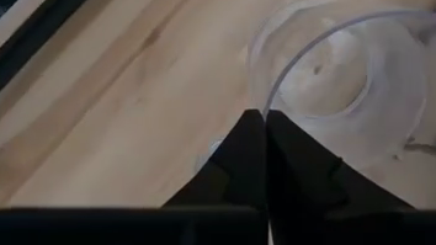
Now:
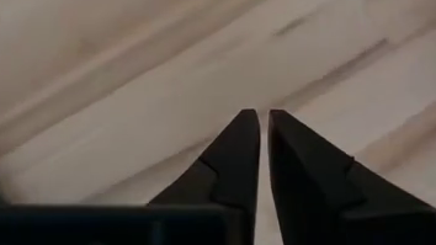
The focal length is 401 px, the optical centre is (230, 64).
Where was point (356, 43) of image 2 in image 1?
hidden
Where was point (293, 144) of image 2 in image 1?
on the gripper
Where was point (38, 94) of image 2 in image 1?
out of view
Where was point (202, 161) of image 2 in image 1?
on the gripper
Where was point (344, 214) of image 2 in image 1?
on the gripper
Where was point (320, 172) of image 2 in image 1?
on the gripper
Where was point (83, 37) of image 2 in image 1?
out of view
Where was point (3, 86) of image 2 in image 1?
out of view
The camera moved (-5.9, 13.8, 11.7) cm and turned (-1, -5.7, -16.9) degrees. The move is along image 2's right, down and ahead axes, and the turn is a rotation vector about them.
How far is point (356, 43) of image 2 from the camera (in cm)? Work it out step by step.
Match in image 1: hidden, so can't triangulate
Estimated depth ~ 25.0 cm
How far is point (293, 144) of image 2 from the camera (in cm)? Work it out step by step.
Match in image 1: it moves with the camera, so can't triangulate
Estimated depth ~ 8.3 cm
